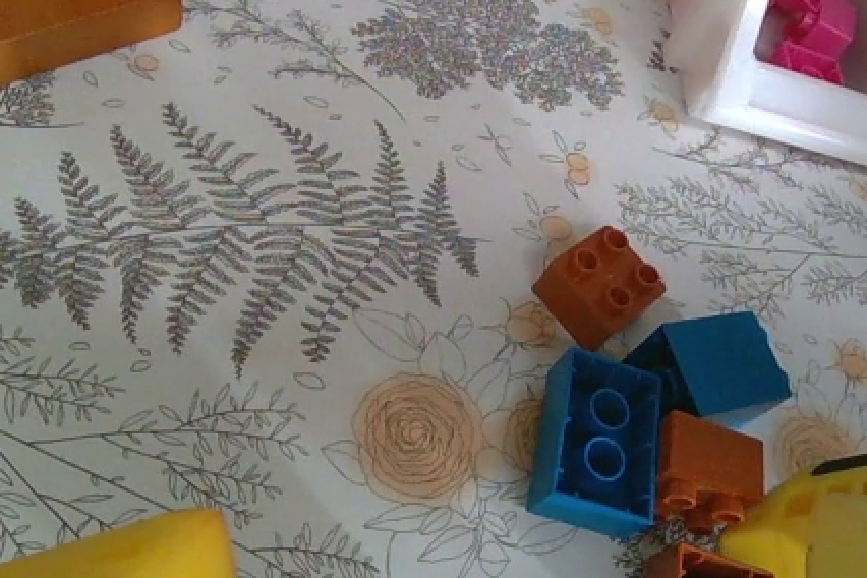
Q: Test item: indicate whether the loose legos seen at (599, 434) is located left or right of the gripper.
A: right
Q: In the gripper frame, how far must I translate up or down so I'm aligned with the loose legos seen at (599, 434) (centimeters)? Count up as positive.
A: -8.1
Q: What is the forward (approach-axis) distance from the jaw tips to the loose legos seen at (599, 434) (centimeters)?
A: 12.0
